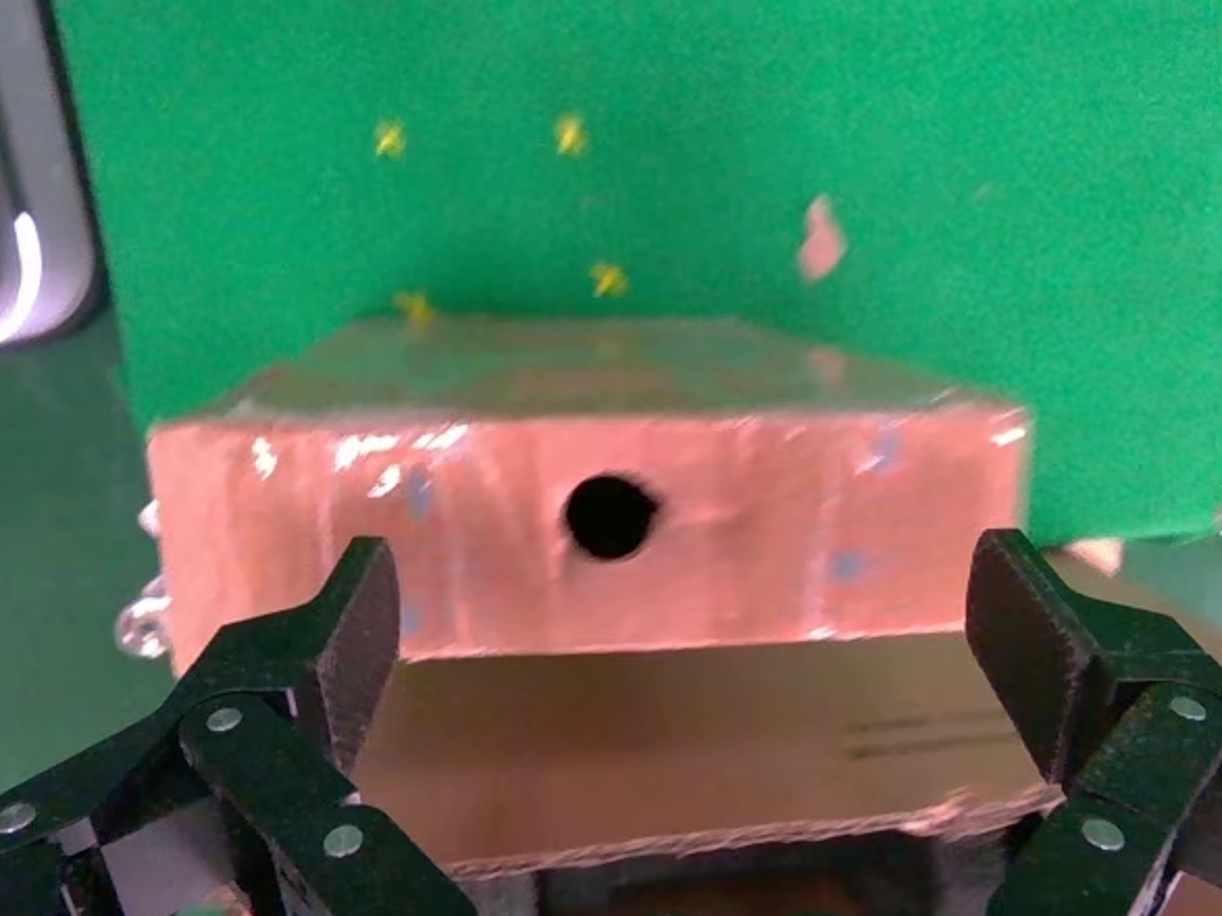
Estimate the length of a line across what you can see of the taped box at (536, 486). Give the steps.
Actual span ≈ 19.9 cm
Edge pixels: (153, 490), (1025, 482)
Apparent span = √((1025 - 153)² + (490 - 482)²) = 872 px
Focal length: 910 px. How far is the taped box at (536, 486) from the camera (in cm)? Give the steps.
Distance = focal length × actual span / apparent span = 910 × 19.9 / 872 = 20.8 cm
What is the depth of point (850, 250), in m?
0.40
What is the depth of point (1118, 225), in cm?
39.8
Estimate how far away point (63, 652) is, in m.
0.44
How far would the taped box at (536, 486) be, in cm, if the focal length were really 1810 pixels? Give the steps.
Distance = focal length × actual span / apparent span = 1810 × 19.9 / 872 = 41.3 cm
